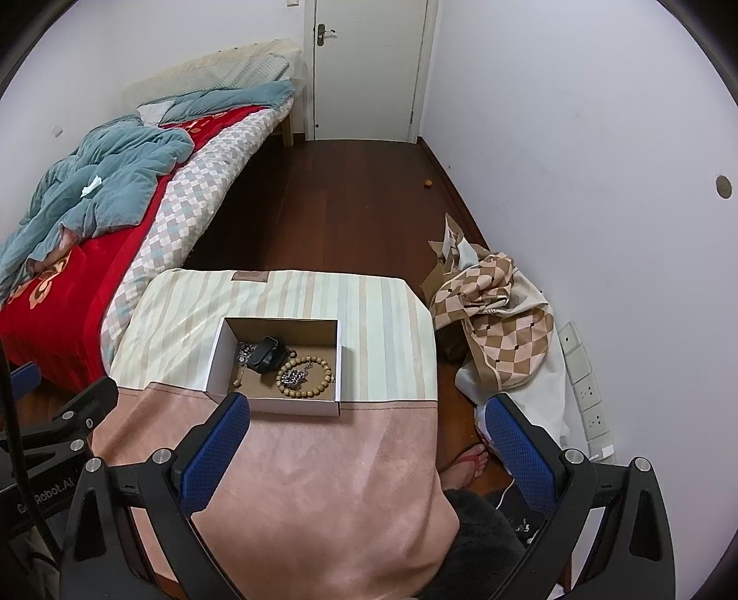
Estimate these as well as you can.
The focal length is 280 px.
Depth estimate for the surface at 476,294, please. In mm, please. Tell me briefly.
Somewhere near 744 millimetres.
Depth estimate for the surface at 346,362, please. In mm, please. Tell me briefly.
Somewhere near 432 millimetres.
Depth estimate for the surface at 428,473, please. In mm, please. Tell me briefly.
Somewhere near 340 millimetres.
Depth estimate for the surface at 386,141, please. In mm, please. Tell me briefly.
Somewhere near 2071 millimetres.
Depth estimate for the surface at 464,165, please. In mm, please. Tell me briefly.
Somewhere near 1358 millimetres.
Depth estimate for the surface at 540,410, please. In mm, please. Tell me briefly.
Somewhere near 634 millimetres.
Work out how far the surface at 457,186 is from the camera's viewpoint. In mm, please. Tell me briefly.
1479 millimetres.
